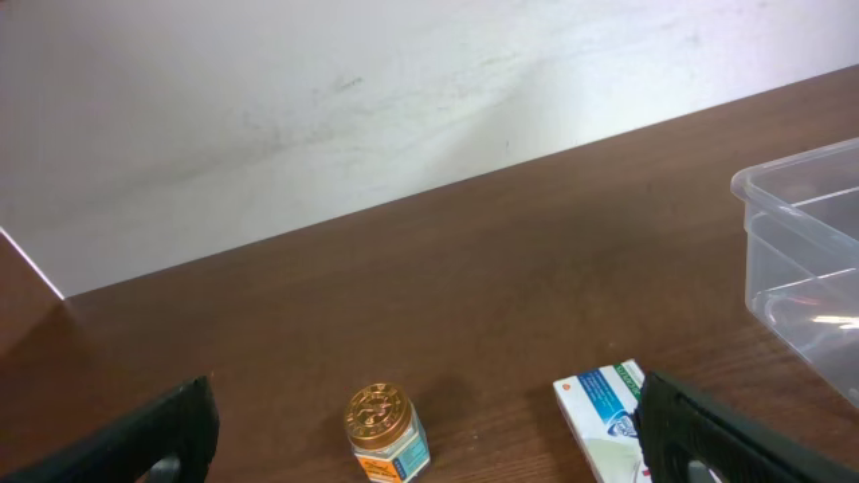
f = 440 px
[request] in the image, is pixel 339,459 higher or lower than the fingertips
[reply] Lower.
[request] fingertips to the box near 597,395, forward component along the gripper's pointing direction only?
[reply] Approx. 112 mm.
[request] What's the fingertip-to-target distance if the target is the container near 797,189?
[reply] Approx. 293 mm.
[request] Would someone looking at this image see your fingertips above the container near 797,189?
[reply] No.
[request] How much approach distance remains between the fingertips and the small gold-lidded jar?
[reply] Approx. 94 mm.
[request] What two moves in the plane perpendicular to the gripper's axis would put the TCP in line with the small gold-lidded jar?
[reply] Left 24 mm and down 125 mm.
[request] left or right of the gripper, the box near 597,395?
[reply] Right.
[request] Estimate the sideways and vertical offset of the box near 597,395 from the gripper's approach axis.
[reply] Right 95 mm and down 113 mm.
